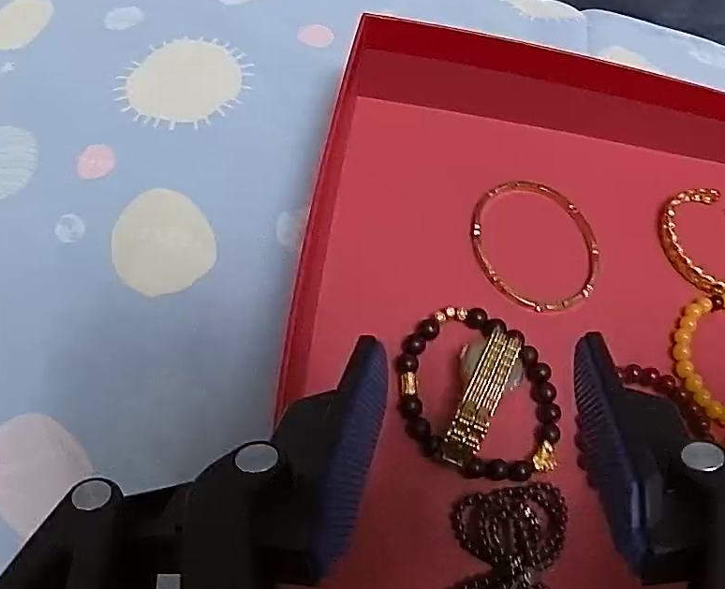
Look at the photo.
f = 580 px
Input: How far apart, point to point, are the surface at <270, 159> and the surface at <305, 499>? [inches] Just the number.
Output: 7.4
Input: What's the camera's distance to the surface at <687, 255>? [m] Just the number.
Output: 0.233
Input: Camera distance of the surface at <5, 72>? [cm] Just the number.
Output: 25.7
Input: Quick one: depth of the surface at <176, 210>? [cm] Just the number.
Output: 22.9
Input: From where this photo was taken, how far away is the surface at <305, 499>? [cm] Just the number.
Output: 8.1
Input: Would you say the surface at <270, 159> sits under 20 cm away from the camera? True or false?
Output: false
